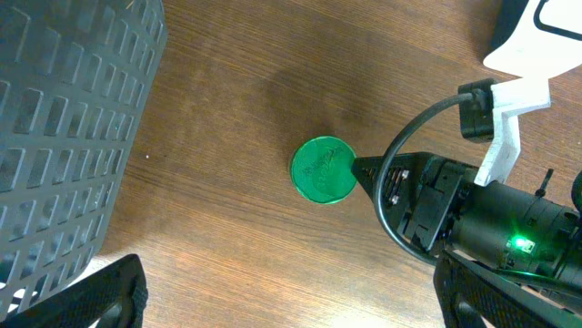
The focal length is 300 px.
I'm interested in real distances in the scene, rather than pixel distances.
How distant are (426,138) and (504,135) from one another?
17.8 cm

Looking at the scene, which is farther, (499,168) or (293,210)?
(293,210)

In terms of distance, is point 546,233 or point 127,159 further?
point 127,159

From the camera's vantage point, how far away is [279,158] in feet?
1.199

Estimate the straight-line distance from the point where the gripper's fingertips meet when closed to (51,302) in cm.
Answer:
6.1

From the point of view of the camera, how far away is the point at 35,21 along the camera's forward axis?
154 millimetres

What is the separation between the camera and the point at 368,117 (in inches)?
14.53

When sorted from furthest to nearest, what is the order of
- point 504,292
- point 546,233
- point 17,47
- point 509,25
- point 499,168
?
point 509,25
point 499,168
point 546,233
point 17,47
point 504,292

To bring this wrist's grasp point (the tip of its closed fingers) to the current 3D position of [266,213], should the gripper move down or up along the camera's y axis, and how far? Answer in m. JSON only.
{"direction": "down", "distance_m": 0.026}

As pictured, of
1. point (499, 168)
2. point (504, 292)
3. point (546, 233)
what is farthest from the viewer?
point (499, 168)

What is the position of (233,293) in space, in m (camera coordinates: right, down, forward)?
(-0.073, 0.160, 0.365)

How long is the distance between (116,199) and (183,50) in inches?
7.85

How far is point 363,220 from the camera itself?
37.0 centimetres

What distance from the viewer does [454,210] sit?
20.3cm

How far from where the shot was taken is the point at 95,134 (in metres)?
0.256

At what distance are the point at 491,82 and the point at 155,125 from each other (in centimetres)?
34.4

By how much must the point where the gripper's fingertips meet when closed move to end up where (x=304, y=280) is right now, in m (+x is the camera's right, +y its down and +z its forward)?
(0.016, 0.110, 0.273)

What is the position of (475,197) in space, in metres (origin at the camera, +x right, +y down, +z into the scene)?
(0.125, 0.022, 0.199)

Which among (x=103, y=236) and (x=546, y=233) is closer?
(x=546, y=233)

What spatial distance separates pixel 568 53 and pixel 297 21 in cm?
30.1

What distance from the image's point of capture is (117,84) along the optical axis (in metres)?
0.267

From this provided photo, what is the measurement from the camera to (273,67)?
36.4 centimetres

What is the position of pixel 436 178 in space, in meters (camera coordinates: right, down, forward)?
(0.101, 0.009, 0.205)

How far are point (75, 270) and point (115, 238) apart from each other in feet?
0.204

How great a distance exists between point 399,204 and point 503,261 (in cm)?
7.2

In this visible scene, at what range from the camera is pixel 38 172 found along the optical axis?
0.196 m

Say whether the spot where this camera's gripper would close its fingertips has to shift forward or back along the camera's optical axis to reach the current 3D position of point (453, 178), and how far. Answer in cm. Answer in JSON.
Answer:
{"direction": "forward", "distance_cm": 10.0}
